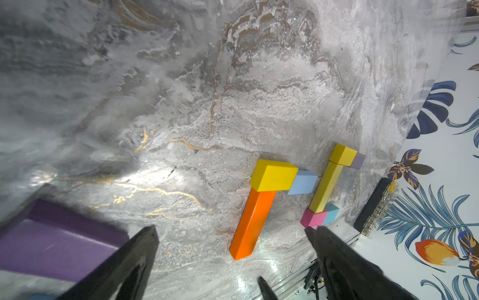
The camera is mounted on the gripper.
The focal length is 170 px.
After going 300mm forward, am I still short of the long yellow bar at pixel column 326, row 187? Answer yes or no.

no

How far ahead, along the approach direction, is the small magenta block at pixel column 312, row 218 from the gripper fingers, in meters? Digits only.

0.143

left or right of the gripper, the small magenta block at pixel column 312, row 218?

right

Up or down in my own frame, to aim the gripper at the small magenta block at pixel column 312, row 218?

down

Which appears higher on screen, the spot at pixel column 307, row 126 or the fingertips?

the spot at pixel column 307, row 126

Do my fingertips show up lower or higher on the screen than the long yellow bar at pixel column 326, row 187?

lower

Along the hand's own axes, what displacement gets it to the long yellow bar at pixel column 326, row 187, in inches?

6.1 right, 4.1 down, 6.3 forward

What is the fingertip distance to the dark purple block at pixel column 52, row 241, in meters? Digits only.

0.102

